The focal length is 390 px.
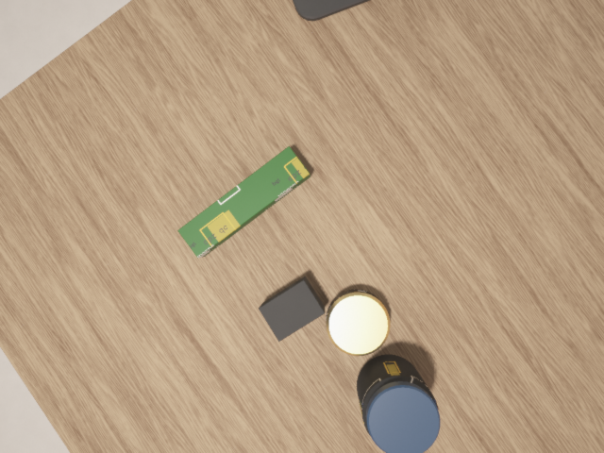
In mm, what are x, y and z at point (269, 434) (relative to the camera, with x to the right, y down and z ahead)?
(-46, 296, 560)

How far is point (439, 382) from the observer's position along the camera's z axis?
0.548 meters

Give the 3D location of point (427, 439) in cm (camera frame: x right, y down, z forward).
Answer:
(14.2, 24.0, 44.3)

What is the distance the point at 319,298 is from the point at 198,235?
0.188 m

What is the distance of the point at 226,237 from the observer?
1.754 feet

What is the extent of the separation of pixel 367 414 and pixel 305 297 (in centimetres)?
15.6

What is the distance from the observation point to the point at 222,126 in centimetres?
56.7

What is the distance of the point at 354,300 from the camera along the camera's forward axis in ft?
1.706

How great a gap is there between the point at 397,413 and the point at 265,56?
49.8 cm

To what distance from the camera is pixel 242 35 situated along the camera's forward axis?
1.857ft

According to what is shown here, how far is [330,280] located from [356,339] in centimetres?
8.7

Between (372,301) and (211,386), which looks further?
(211,386)

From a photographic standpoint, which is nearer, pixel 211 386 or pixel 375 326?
pixel 375 326

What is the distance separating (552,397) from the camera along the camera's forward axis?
53.9 centimetres

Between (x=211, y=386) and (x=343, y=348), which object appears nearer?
(x=343, y=348)

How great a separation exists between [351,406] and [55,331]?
1.458 feet

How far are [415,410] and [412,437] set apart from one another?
3.1 cm

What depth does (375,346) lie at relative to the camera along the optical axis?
20.39 inches

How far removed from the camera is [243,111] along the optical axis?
0.565 meters

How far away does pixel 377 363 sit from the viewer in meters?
0.519

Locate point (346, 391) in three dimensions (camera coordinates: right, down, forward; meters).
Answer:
(0.063, 0.232, 0.554)
